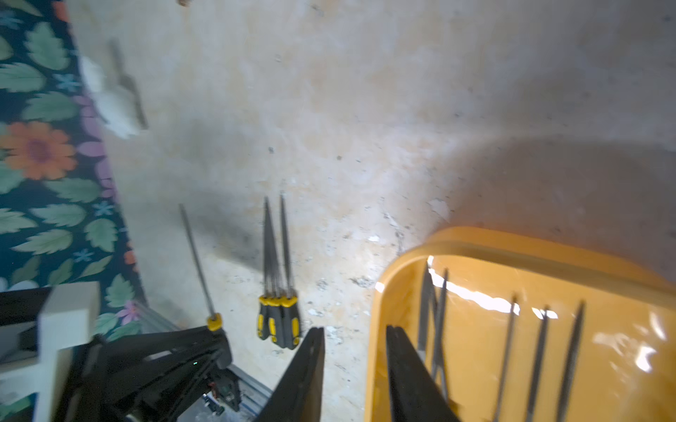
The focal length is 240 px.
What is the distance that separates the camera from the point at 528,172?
148 millimetres

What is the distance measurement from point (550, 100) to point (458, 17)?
0.237 feet

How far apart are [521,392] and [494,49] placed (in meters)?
0.224

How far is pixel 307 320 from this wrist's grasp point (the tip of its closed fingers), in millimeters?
211

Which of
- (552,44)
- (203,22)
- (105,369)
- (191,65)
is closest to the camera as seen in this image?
(552,44)

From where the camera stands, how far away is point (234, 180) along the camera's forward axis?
29.2 centimetres

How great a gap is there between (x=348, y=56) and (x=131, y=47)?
14.60 inches

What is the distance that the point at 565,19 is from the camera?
0.125m

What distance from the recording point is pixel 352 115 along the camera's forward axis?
0.197 meters

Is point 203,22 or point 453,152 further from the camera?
point 203,22

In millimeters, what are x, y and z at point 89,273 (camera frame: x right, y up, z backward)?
(-603, -146, -549)

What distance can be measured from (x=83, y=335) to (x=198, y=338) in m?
0.081

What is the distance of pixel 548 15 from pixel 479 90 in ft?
0.144

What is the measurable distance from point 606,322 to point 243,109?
1.101ft

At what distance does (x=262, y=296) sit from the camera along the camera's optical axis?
0.306m

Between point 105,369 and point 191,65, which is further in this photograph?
point 191,65

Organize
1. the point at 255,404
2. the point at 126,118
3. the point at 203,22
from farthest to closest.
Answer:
the point at 255,404 → the point at 126,118 → the point at 203,22

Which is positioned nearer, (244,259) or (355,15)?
(355,15)

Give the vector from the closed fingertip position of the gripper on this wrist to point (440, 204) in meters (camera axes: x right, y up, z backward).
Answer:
(0.068, 0.051, -0.083)

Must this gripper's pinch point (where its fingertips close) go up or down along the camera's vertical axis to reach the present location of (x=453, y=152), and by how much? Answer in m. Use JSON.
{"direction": "up", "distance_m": 0.086}

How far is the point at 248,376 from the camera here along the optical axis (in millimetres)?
390

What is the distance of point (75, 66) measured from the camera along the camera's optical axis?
1.647ft

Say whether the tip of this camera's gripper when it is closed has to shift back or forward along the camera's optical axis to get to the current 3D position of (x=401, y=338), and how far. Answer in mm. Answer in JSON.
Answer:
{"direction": "back", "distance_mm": 17}

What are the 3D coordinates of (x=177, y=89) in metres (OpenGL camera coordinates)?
(-0.226, 0.143, -0.310)

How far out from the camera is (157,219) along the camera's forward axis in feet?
1.427

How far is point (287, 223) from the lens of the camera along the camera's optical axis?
263 millimetres

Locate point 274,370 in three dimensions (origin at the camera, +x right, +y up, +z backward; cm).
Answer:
(-11.0, -22.7, -34.8)
